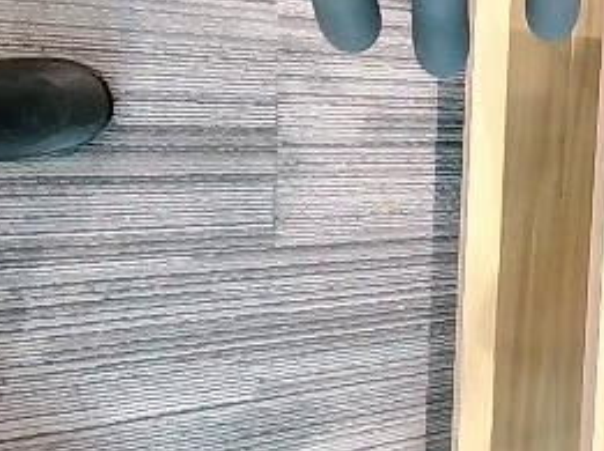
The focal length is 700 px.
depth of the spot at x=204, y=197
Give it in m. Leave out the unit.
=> 0.561
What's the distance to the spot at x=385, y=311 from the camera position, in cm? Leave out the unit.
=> 62.2
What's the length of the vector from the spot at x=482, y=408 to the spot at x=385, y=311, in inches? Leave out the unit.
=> 4.8
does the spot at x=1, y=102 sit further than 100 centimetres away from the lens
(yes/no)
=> No
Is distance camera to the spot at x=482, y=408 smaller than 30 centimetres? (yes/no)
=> No
